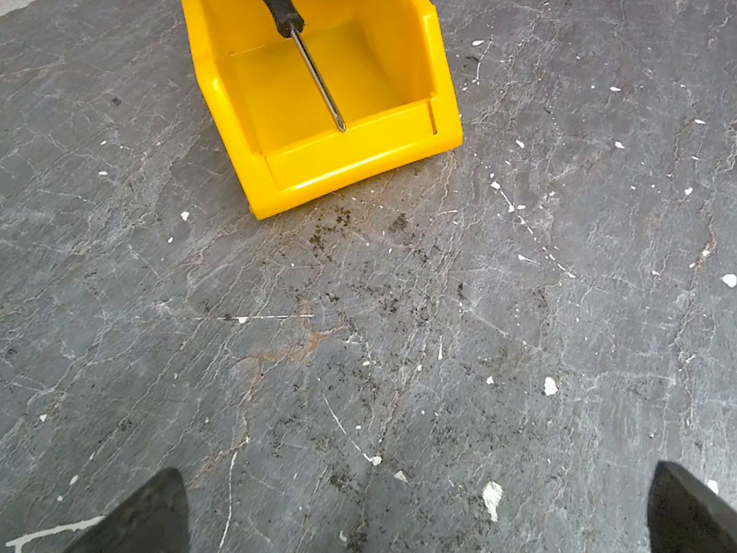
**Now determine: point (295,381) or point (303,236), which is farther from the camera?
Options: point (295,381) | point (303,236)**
point (303,236)

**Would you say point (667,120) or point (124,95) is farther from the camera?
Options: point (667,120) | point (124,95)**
point (124,95)

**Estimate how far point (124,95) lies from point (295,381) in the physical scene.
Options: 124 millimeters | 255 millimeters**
255 millimeters

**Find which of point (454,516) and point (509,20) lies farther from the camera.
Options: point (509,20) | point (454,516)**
point (509,20)

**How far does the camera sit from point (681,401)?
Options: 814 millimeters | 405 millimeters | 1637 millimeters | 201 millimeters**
201 millimeters

